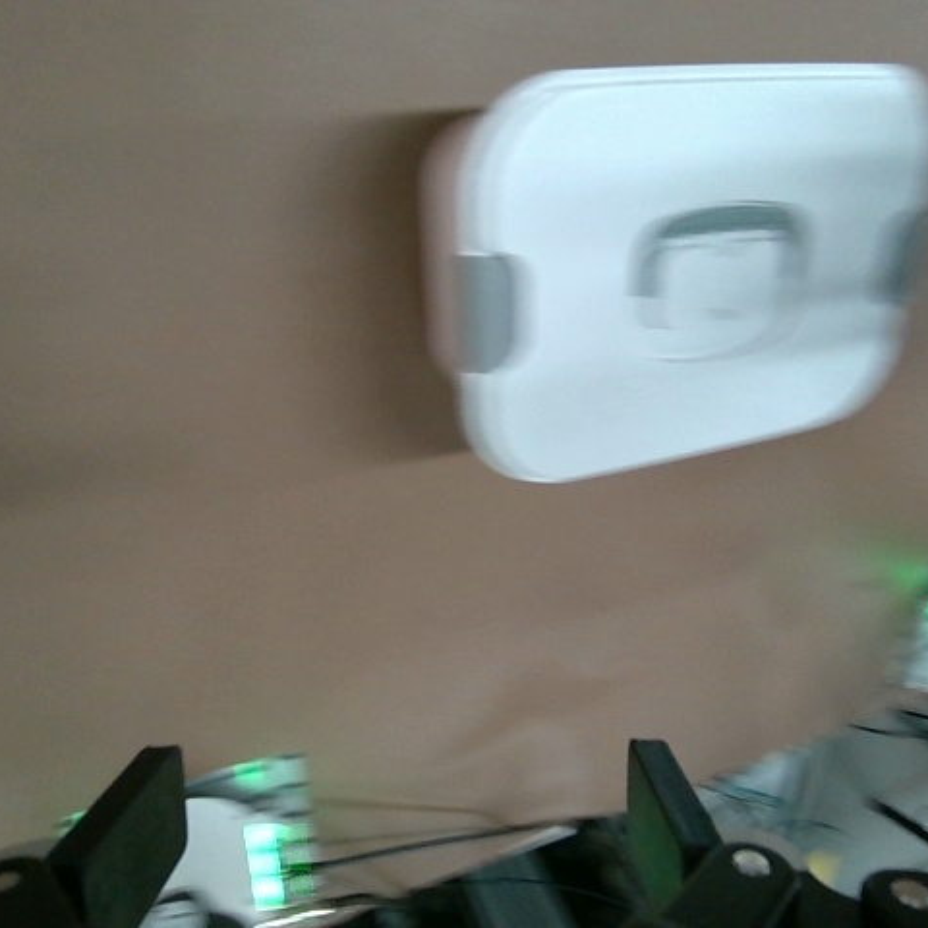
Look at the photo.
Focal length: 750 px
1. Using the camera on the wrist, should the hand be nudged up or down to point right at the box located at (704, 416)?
Up.
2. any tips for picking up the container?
grip it by the sides, keep it level
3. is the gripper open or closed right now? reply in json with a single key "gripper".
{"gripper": "open"}
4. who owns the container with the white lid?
i can't tell who owns it from a photo.
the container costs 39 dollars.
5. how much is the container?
39 dollars
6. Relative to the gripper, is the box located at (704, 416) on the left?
No.
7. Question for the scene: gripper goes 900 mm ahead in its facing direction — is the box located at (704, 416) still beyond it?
No.
